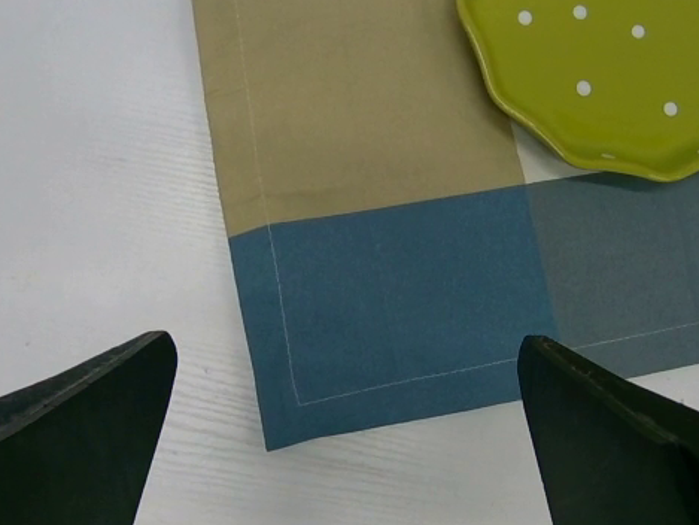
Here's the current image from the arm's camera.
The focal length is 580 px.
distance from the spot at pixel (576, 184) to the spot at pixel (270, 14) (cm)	18.0
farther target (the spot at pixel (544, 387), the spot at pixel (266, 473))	spot at pixel (266, 473)
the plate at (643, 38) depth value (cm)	30.2
